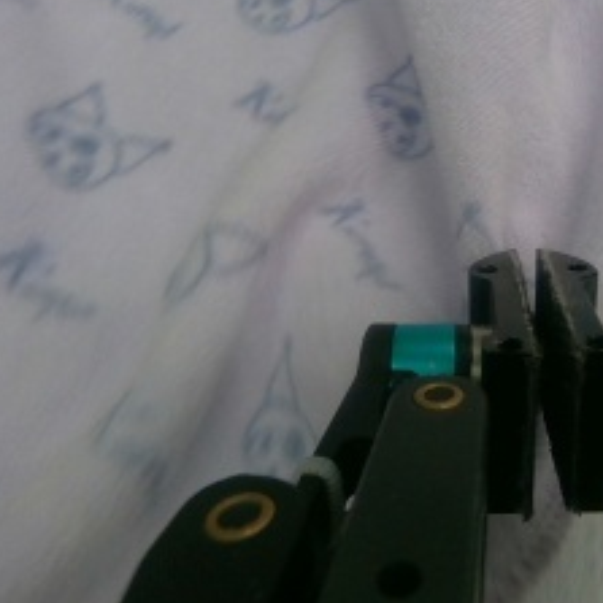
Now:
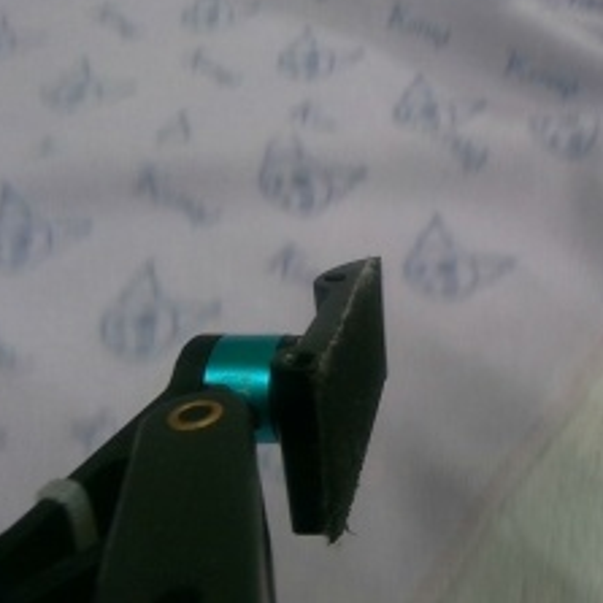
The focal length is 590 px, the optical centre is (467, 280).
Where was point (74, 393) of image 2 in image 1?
[54, 436]
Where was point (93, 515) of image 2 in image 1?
on the gripper
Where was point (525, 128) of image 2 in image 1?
out of view
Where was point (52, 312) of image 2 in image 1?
[27, 309]
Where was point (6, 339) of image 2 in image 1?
out of view
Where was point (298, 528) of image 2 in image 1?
on the gripper
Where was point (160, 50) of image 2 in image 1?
out of view
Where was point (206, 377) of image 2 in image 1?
on the gripper
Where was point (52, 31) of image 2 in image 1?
out of view
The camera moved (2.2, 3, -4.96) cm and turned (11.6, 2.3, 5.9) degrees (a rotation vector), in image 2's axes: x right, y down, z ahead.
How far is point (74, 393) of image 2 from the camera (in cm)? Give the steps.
Same point in image 1: (54, 436)
Lens distortion: small
Without the rotation = (54, 436) rotated by (-11.6, -2.3, -5.9) degrees = (5, 630)
Parallax in y = 630 - 393 = 237 px
Pixels from centre = 630 - 280 = 350 px
Depth = (focal length * move down - pixels from centre * move ahead) / parallax = (590 * 3 - 350 * (-4.96)) / 237 = (1770 - (-1736)) / 237 = 3506 / 237 = 14.8 cm
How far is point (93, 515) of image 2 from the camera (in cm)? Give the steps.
Same point in image 1: it moves with the camera, so can't triangulate
Depth ≈ 6.5 cm
